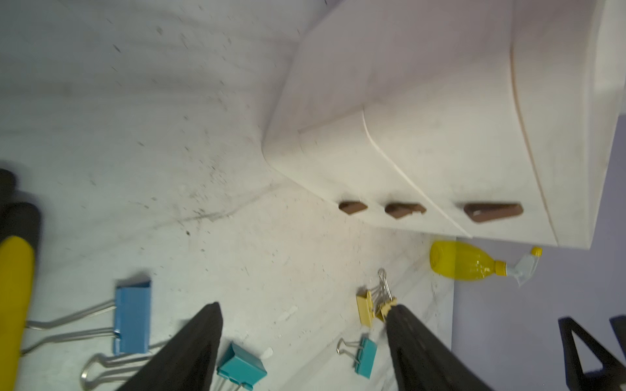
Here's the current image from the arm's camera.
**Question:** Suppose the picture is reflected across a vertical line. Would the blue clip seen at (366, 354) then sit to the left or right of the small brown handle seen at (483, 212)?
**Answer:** right

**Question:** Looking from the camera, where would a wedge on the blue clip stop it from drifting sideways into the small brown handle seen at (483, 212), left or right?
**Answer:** right

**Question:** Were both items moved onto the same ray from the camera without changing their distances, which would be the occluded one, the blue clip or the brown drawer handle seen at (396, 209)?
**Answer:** the blue clip

